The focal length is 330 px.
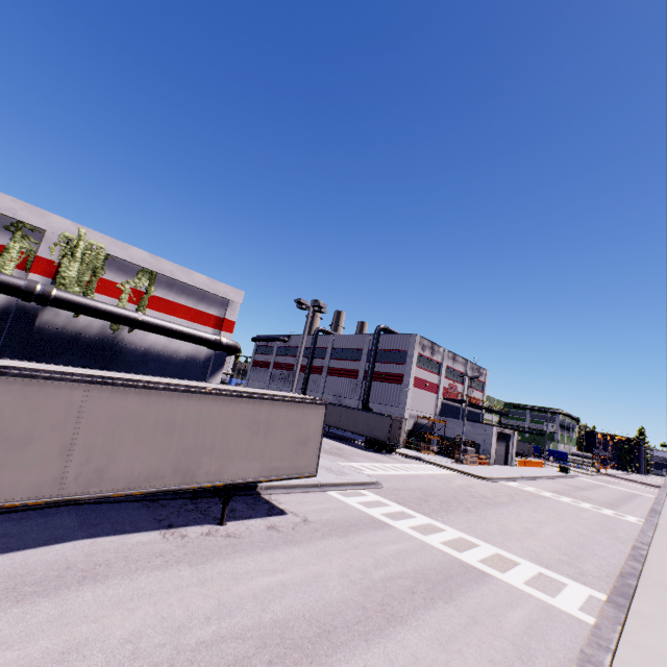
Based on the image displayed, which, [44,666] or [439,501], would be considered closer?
[44,666]

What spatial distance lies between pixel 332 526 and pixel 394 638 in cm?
541

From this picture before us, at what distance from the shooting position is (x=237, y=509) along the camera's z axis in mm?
11672

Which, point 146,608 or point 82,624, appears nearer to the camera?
point 82,624

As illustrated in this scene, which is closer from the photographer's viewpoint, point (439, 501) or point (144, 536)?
point (144, 536)

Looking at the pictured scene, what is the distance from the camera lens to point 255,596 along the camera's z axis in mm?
7035

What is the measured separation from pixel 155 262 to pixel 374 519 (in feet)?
65.1

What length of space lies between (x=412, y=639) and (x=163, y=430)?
7.36m

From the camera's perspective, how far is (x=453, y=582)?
947 cm

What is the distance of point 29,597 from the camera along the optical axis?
5883 mm

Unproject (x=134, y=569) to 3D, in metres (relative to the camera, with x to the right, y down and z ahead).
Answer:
(-4.25, 5.05, 7.13)

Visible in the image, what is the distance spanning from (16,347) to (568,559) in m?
27.4

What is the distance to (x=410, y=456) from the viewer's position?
3581 centimetres

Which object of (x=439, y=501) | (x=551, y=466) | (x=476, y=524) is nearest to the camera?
(x=476, y=524)

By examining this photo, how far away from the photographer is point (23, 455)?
6.95 meters

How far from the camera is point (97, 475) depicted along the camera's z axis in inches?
308

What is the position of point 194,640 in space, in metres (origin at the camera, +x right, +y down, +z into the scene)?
(-2.32, 5.11, 5.55)

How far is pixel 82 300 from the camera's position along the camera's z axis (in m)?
18.2

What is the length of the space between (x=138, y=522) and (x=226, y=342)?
1544 cm

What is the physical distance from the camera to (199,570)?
24.8 feet

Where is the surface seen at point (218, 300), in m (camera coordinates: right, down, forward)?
(-8.62, -2.46, 24.95)

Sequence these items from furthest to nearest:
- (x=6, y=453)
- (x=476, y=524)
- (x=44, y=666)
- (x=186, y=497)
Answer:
1. (x=476, y=524)
2. (x=186, y=497)
3. (x=6, y=453)
4. (x=44, y=666)

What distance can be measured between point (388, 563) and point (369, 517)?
3.87 m
